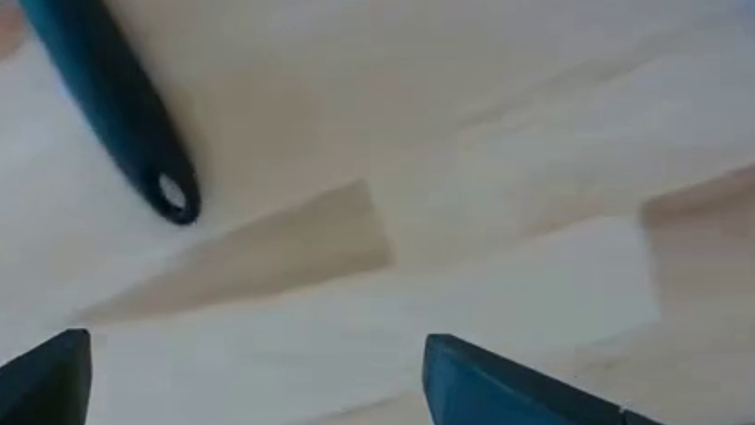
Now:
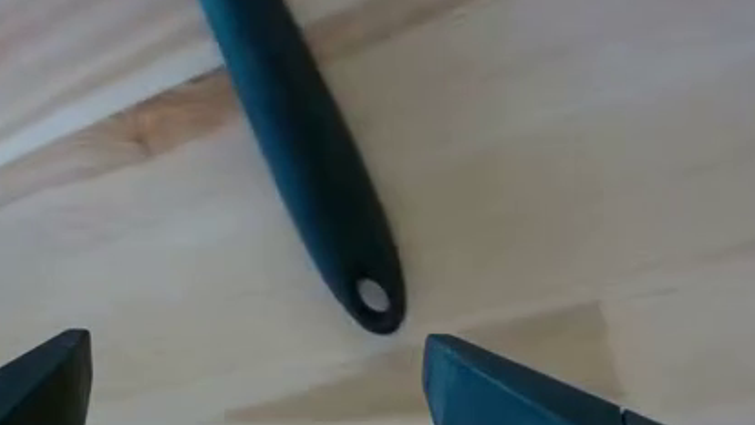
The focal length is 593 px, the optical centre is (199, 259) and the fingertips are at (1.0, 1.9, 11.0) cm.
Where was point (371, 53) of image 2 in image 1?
out of view
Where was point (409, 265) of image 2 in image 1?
[198, 163]
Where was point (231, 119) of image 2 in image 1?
[27, 40]
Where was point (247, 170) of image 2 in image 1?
[47, 88]
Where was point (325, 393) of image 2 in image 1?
[152, 285]
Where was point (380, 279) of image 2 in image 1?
[177, 180]
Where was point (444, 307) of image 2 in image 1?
[236, 198]
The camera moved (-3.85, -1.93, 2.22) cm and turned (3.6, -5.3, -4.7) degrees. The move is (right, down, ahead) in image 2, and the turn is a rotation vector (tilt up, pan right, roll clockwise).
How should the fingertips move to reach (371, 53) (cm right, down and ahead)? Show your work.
Same point in image 1: out of view, so can't triangulate
Depth by eye ≈ 14.8 cm
Right of the camera = (x - centre x) × depth / focal length = (371 - 199) × 14.8 / 593 = 4.3 cm
Down from the camera = (y - centre y) × depth / focal length = (53 - 259) × 14.8 / 593 = -5.1 cm
From the fingertips = (right, down, depth) - fingertips = (4.3, -5.1, 14.8) - (1.0, 1.9, 11.0) = (3.3, -7.0, 3.8) cm
If I closed now, would that point be between the fingertips? no
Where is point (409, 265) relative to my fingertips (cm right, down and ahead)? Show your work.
Same point in image 1: (198, 163)
Lens distortion: small
Without the rotation = (198, 163) rotated by (-3.6, 5.3, 4.7) degrees = (259, 203)
Disparity in x = 259 - 409 = -150 px
Pixels from centre = 259 - 199 = 60 px
Depth = (focal length × move right - pixels from centre × move ahead) / disparity = (593 × (-3.85) - 60 × 2.22) / (-150) = (-2283.05 - 133.2) / (-150) = -2416.25 / (-150) = 16.1 cm
Right of the camera = (x - centre x) × depth / focal length = (409 - 199) × 16.1 / 593 = 5.7 cm
Down from the camera = (y - centre y) × depth / focal length = (265 - 259) × 16.1 / 593 = 0.2 cm
From the fingertips = (right, down, depth) - fingertips = (5.7, 0.2, 16.1) - (1.0, 1.9, 11.0) = (4.7, -1.7, 5.1) cm
If I closed now, would that point be between the fingertips? no
